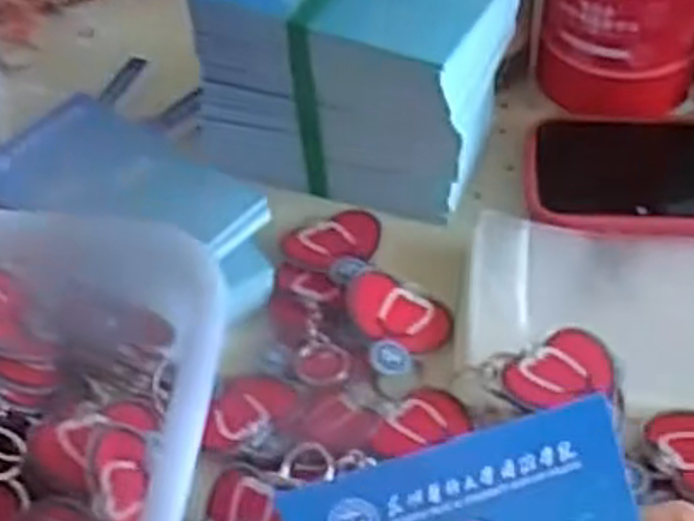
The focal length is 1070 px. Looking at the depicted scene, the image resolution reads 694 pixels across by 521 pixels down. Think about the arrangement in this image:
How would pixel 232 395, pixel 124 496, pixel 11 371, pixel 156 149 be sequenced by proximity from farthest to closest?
pixel 156 149
pixel 232 395
pixel 11 371
pixel 124 496

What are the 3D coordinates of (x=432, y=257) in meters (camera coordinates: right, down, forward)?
(0.042, -0.001, 0.526)

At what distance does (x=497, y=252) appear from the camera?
0.509 m

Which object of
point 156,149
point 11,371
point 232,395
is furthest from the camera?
point 156,149

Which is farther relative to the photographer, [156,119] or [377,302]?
[156,119]

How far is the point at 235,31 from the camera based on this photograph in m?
0.515

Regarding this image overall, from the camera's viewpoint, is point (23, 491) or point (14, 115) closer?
point (23, 491)

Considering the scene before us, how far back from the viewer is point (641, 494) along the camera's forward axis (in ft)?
1.384

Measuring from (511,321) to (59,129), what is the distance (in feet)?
0.854

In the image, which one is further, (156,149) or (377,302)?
(156,149)

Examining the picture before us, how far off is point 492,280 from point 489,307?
0.59 inches

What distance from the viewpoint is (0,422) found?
0.426 meters

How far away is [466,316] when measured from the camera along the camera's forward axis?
19.51 inches

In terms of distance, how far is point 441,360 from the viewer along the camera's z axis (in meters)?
0.487

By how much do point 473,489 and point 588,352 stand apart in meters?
0.230

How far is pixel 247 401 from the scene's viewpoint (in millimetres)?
473

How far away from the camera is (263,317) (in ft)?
1.650

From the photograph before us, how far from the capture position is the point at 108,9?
691mm

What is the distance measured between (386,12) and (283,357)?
0.532 feet

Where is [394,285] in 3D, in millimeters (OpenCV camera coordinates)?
(23, 12, 503)

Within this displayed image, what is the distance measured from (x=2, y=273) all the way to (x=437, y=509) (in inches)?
10.92

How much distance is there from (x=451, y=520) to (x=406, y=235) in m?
0.300

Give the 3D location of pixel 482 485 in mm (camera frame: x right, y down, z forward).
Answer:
(31, 52, 245)
